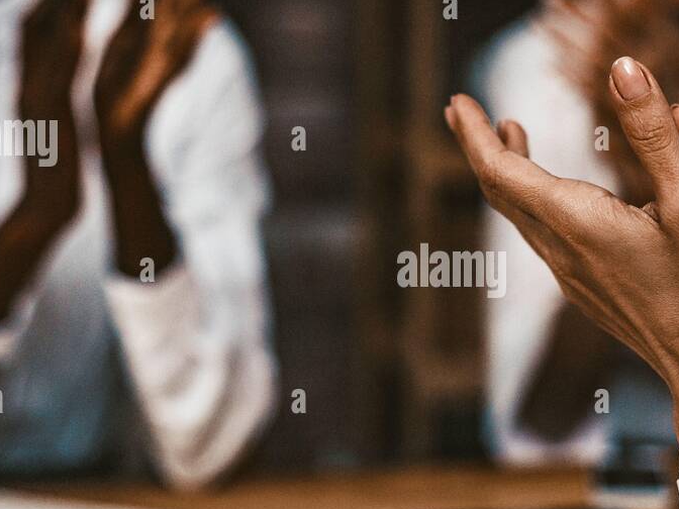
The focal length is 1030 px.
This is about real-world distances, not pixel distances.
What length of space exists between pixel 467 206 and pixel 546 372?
0.61 metres

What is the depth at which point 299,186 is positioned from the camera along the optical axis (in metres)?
2.31

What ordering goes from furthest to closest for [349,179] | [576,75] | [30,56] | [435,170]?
[349,179]
[435,170]
[576,75]
[30,56]

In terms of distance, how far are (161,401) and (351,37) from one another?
1.22 meters

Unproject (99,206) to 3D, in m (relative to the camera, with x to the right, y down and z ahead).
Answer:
(-0.32, -0.06, 1.43)

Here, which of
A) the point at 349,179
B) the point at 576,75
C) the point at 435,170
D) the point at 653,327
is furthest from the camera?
the point at 349,179

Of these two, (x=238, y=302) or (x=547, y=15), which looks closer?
(x=238, y=302)

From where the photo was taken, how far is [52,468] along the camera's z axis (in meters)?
1.47

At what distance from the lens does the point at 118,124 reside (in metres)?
1.08

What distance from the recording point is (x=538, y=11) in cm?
190

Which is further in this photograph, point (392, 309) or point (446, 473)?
point (392, 309)

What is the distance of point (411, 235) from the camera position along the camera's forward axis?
2.05m

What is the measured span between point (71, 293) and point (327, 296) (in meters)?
0.92

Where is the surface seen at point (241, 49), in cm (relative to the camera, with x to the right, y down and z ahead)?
(-15, -32, 167)

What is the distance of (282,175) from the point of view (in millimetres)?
2298

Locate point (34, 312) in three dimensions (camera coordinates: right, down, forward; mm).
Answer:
(-413, 81, 1459)

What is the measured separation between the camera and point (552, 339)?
1.48 metres

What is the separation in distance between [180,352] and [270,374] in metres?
0.18

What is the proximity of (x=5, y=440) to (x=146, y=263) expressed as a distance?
17.6 inches

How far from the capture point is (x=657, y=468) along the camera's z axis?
0.98 metres

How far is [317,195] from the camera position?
91.2 inches

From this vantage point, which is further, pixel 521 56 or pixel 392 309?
pixel 392 309

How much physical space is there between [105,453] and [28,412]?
5.3 inches
